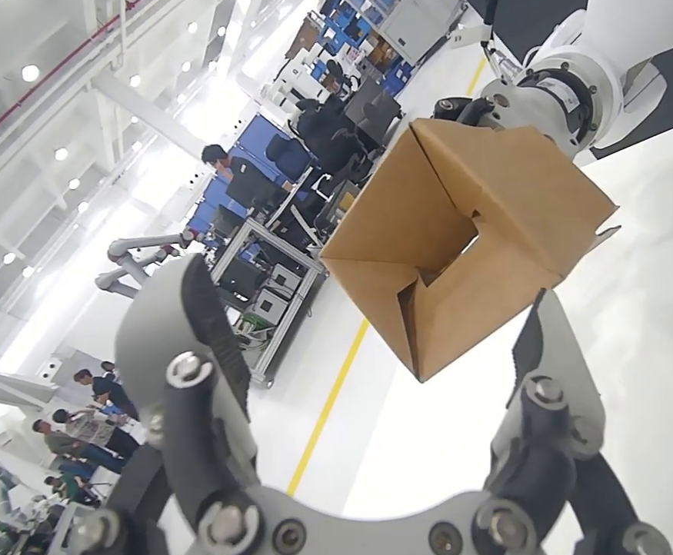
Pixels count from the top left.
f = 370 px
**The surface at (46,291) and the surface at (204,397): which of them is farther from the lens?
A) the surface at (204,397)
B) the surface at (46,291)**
B

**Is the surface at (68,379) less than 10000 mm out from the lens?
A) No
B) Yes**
B

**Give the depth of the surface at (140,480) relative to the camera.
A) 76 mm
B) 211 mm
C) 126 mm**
A

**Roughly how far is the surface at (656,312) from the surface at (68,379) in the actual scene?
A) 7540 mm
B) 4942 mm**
A

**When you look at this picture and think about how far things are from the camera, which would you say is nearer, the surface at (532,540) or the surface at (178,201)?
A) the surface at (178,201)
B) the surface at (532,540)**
B

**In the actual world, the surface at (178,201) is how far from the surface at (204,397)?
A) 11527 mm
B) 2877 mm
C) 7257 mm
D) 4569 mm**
C

